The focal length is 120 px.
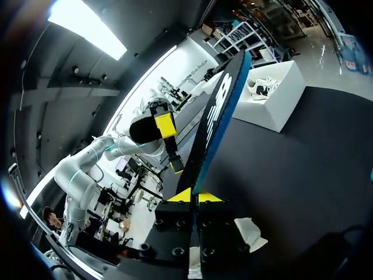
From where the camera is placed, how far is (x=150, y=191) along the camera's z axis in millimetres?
1732

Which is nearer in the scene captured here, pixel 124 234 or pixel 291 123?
pixel 291 123

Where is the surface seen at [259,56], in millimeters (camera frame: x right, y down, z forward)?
(2150, -2891, 2898)

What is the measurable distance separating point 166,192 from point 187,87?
4.030m

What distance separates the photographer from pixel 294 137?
30.5 cm

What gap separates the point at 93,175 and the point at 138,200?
13.136 ft

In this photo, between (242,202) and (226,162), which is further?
(226,162)

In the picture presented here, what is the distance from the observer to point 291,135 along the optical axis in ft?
1.058

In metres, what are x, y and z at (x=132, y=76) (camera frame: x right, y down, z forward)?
(-2.375, -2.534, 3.699)

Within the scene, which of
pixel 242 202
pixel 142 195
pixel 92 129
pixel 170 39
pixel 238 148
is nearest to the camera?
pixel 242 202

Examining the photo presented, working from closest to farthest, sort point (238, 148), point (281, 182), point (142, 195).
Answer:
point (281, 182) → point (238, 148) → point (142, 195)

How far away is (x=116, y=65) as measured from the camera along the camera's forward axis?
2.777m

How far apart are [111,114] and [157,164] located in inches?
141.75

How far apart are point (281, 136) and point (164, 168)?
180.6 centimetres

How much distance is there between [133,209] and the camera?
3.359 meters

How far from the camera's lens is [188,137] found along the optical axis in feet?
3.930

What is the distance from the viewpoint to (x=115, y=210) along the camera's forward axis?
340.6 centimetres

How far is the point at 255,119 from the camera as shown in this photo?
1.512ft

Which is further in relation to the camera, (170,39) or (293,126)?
(170,39)

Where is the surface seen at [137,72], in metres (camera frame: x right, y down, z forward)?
(-2.186, -2.675, 3.679)

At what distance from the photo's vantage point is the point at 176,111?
404.5 cm

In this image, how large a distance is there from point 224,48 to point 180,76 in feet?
6.884

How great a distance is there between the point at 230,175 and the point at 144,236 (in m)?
2.619
